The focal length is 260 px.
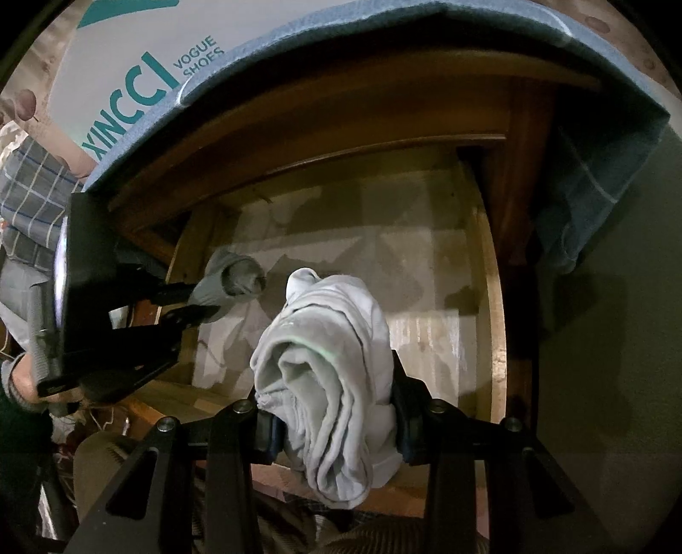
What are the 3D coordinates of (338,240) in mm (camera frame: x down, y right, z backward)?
(-55, -2, -294)

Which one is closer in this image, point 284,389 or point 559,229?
point 284,389

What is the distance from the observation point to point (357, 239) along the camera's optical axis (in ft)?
0.94

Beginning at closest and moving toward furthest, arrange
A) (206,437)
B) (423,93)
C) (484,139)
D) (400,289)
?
(206,437) < (423,93) < (484,139) < (400,289)

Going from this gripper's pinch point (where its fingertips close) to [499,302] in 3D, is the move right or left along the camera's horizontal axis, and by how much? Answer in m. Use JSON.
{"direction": "right", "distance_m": 0.103}

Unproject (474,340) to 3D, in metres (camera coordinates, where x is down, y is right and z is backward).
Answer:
(0.045, 0.117, -0.205)

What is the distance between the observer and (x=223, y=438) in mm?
62

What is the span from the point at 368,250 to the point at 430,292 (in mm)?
81

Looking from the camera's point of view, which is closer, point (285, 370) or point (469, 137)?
point (285, 370)

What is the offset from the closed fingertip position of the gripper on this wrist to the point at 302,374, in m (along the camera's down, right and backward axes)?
(-0.009, -0.013, 0.048)

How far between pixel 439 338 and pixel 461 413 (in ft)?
0.50

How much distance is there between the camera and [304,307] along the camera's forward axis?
96mm

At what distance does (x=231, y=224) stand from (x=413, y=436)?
0.39 meters

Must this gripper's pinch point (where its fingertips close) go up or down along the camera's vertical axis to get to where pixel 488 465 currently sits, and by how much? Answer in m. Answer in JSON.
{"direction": "down", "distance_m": 0.021}

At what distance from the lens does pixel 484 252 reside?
16.4 cm

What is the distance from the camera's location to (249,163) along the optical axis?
0.509ft

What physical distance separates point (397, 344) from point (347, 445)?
164 millimetres

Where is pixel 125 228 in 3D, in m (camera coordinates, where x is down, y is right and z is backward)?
(-0.074, -0.264, -0.239)

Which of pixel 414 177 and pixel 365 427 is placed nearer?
pixel 365 427

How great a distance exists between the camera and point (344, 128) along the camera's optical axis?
0.411ft

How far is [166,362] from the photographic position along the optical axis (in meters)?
0.14

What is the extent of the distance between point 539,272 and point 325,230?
0.964 feet

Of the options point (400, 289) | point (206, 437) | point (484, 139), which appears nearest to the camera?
point (206, 437)

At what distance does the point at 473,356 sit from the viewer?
7.89 inches

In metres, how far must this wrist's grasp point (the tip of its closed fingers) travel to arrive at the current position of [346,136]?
0.12

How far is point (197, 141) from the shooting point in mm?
107

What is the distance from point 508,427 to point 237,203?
0.41 metres
